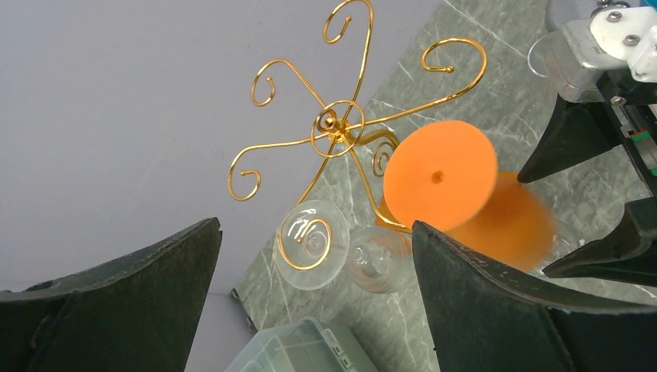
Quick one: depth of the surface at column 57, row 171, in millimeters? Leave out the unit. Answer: 465
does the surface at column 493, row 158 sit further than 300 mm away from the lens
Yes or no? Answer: no
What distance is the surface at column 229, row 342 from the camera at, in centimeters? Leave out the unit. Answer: 67.8
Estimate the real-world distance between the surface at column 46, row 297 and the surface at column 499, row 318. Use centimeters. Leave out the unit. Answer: 9.2
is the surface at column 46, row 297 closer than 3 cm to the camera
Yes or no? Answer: no
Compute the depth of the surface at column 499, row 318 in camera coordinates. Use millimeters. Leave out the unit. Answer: 74
